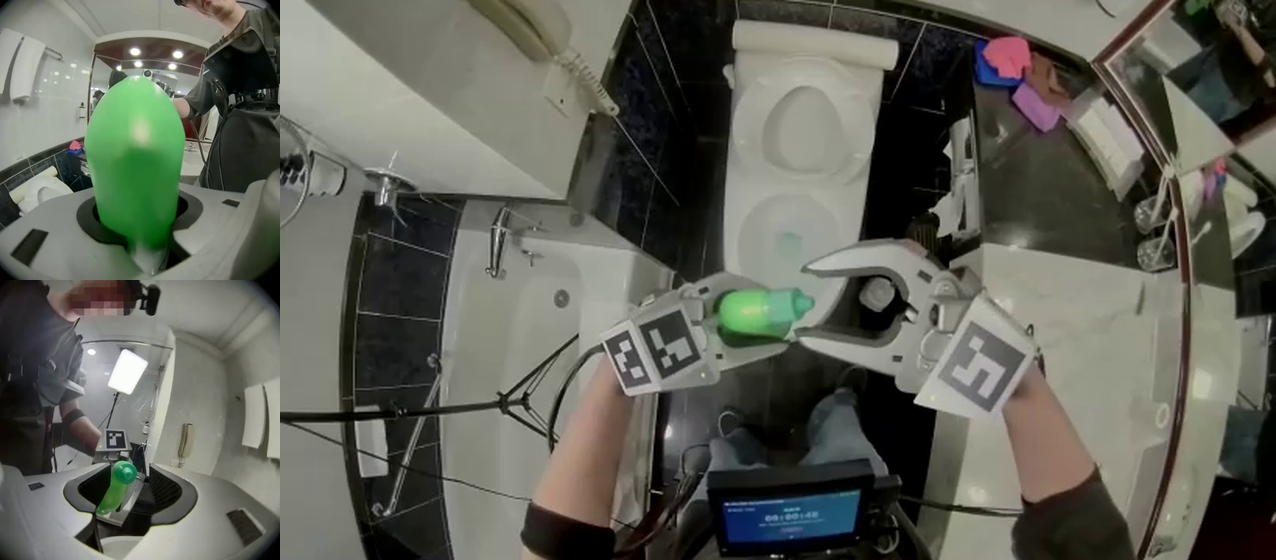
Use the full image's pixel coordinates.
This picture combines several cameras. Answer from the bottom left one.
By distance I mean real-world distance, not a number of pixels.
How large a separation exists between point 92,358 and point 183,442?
1.859 meters

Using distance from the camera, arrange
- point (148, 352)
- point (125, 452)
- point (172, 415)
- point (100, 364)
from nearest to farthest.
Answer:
point (125, 452) → point (172, 415) → point (148, 352) → point (100, 364)

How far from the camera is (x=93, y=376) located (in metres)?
1.243

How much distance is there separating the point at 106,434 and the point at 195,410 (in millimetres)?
590

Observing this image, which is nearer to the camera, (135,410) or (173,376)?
(173,376)

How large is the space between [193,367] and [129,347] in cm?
84.1

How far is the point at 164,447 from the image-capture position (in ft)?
1.735

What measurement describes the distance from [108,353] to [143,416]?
117.3 cm

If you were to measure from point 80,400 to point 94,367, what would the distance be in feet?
2.158

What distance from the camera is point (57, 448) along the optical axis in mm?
1085

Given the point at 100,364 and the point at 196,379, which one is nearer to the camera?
the point at 196,379

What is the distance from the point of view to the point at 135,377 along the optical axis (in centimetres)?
81.2

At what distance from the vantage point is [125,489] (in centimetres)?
12.2

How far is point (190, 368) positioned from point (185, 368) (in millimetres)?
53

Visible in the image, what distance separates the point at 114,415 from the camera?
1235 mm

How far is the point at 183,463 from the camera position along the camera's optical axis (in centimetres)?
49.5

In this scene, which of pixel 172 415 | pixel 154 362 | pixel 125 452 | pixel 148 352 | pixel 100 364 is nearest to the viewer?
pixel 125 452

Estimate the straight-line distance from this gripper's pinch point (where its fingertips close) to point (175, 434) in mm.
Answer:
496

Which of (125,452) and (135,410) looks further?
(135,410)

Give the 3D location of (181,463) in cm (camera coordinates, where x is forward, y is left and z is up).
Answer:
(49.6, -28.5, -29.5)

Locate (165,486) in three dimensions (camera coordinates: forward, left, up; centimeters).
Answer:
(6.4, -2.5, -6.2)

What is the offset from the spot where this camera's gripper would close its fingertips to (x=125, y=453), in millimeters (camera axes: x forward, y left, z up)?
(94, 18, -33)

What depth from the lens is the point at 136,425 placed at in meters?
1.219

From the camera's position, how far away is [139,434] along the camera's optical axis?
4.047ft

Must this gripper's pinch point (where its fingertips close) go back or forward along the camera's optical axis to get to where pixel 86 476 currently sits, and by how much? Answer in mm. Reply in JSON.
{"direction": "back", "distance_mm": 54}

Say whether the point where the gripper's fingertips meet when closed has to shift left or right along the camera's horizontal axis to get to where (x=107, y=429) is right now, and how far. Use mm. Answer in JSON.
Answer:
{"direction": "left", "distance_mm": 74}

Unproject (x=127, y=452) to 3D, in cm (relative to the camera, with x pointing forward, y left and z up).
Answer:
(20.7, 3.3, -8.6)
